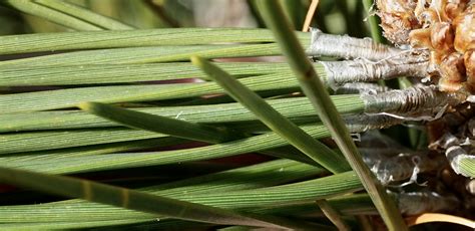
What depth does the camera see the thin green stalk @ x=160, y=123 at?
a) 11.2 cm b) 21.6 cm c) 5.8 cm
a
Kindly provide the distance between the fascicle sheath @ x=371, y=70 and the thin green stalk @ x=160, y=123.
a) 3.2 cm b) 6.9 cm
a
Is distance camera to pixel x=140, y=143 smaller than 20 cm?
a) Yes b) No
a
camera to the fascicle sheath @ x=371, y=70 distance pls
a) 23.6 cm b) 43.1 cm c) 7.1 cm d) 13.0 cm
d
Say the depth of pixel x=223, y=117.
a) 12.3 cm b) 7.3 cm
a
